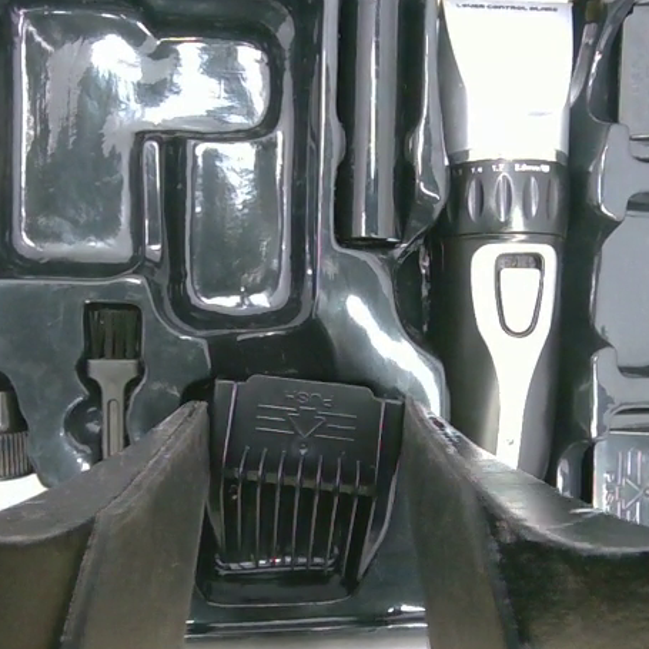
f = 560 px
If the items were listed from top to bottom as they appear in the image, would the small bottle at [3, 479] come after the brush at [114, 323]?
yes
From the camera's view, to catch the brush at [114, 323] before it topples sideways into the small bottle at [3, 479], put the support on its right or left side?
left
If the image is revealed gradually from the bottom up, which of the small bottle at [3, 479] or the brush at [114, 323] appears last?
the brush
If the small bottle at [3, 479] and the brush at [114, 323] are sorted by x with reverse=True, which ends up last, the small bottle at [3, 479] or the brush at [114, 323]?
the small bottle
